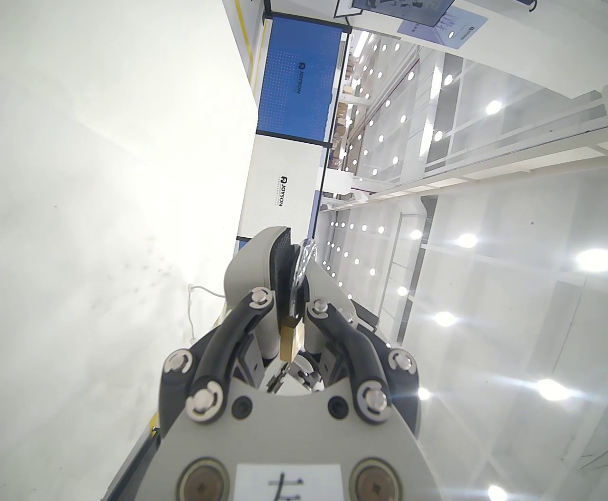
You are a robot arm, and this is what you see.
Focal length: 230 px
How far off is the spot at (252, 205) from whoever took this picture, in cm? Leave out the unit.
312.7

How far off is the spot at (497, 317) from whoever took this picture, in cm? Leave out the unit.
547.6

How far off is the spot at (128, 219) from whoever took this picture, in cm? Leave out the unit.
19.5

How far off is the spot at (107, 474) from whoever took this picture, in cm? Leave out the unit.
22.9

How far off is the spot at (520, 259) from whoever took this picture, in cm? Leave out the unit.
514.9

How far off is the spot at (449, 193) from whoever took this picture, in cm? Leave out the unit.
714.1

